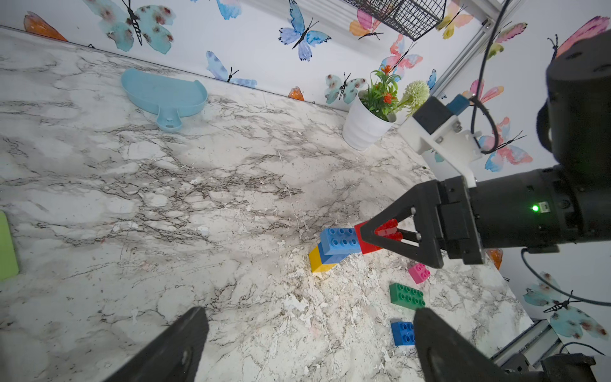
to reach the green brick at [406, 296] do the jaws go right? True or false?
True.
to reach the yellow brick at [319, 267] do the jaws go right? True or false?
True.
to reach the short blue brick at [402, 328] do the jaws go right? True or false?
True.
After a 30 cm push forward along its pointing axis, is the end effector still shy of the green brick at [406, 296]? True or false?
False.
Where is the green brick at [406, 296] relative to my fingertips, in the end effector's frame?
You'd move 18.0 cm right, 24.5 cm down and 21.0 cm forward.
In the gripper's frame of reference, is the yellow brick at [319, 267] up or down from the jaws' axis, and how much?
Go 16.8 cm down.
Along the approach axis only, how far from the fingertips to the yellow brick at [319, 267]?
Estimated 19.9 cm.
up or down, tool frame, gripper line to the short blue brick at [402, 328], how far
It's 25.6 cm down.
